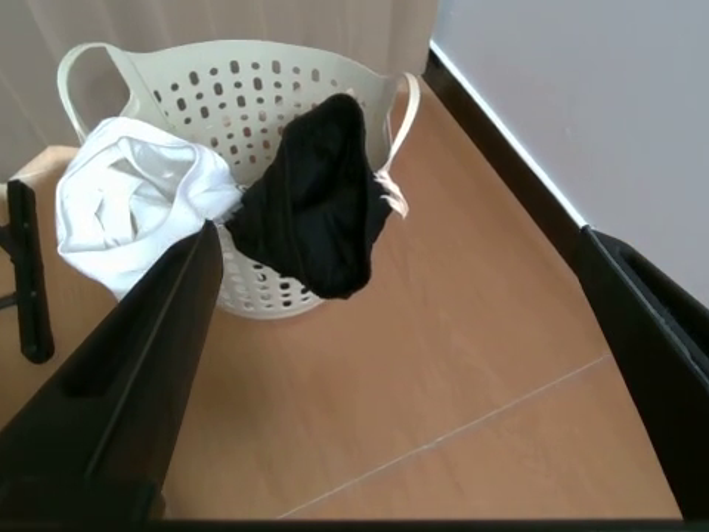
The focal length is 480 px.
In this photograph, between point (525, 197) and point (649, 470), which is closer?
point (649, 470)

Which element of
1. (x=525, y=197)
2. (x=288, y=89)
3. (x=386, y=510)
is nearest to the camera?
(x=386, y=510)

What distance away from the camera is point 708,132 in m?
0.626

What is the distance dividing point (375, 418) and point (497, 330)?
28.1 cm

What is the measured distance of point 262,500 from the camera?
0.719m

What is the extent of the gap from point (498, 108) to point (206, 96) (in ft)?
1.947

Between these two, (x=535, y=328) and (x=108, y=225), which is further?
(x=535, y=328)

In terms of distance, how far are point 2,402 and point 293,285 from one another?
0.514m

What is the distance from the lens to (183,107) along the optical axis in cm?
81.1

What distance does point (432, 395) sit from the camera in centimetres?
81.5

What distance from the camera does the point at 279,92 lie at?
848 millimetres

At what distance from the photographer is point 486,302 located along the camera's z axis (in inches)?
35.99

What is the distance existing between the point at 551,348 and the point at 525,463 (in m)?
0.218

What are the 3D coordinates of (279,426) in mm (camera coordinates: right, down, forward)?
(-119, 259, 777)

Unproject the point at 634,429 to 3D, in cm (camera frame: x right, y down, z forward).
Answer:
(47.4, 27.6, 79.7)

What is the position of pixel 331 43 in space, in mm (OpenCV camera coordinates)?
(-50, -494, 1070)

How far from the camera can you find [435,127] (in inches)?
45.79

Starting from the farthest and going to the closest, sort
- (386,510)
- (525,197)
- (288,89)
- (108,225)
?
1. (525,197)
2. (288,89)
3. (386,510)
4. (108,225)

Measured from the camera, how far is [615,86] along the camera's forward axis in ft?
2.412

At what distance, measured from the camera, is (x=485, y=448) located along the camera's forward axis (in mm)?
772

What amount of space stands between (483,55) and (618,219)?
1.455 ft

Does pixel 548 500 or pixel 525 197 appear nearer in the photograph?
pixel 548 500

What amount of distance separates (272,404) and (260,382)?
0.044 metres
